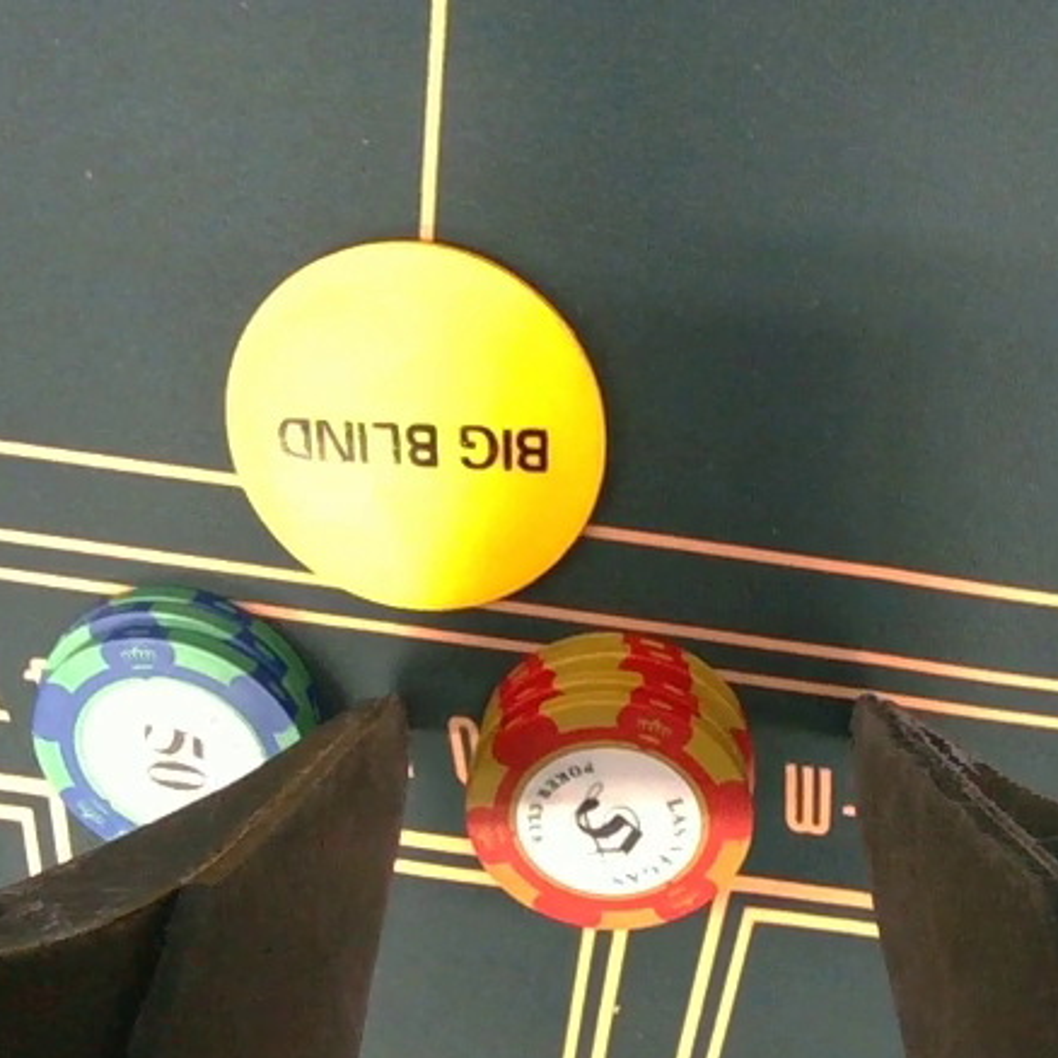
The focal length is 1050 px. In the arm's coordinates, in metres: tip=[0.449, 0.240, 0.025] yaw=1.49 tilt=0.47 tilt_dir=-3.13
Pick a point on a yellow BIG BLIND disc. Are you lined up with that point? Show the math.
Yellow BIG BLIND disc: pixel (414, 397)
Where the gripper would land: (622, 779)
Gap right in the image ≈ -0.025 m
Gap up in the image ≈ 0.053 m
Image right, in the arm's axes = (cos(yaw), sin(yaw)) = (cos(1.49), sin(1.49)) = (0.081, 0.997)
Image up, in the arm's axes = (-sin(yaw), cos(yaw)) = (-0.997, 0.081)
Move = gap right * image right + gap up * image up = -0.025 * (0.081, 0.997) + 0.053 * (-0.997, 0.081) = (-0.055, -0.021) m
New position = tip + move = (0.449, 0.240) + (-0.055, -0.021) = (0.394, 0.219) m
Length of the move = sqrt((-0.055)^2 + (-0.021)^2) = 0.059 m
Lined up (within 0.02 m)? 0.059 >= 0.02, so no
